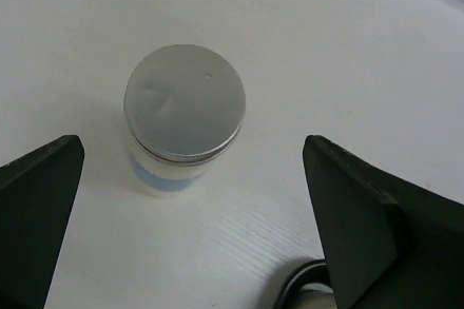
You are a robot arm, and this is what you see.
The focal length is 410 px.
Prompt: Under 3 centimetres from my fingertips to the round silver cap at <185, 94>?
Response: no

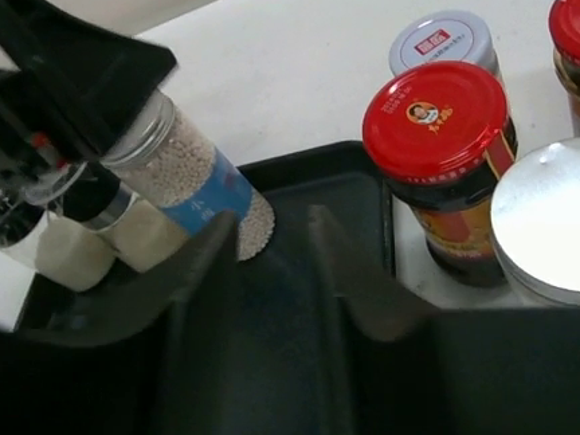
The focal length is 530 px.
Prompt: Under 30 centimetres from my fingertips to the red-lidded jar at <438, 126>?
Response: yes

